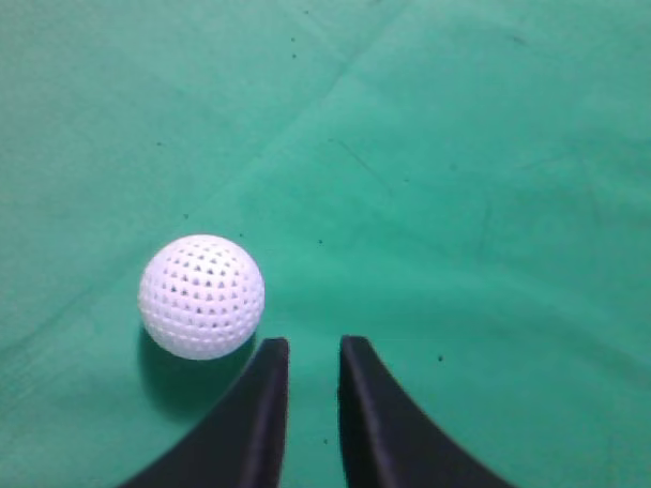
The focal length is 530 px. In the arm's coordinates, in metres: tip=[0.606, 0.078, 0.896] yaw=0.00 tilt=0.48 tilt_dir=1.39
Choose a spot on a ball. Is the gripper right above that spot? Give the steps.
Ball: at (202, 288)
Where the gripper would land: (296, 344)
Offset right in the image ~ -0.030 m
Offset up in the image ~ 0.020 m
Image right, in the arm's axes = (cos(yaw), sin(yaw)) = (cos(0.00), sin(0.00)) = (1.000, 0.000)
Image up, in the arm's axes = (-sin(yaw), cos(yaw)) = (0.000, 1.000)
Move = offset right * image right + offset up * image up = -0.030 * (1.000, 0.000) + 0.020 * (0.000, 1.000) = (-0.030, 0.020) m
New position = tip + move = (0.606, 0.078) + (-0.030, 0.020) = (0.576, 0.098) m
Length of the move = sqrt((-0.030)**2 + 0.020**2) = 0.036 m
Lined up (within 0.02 m)? 0.036 >= 0.02, so no
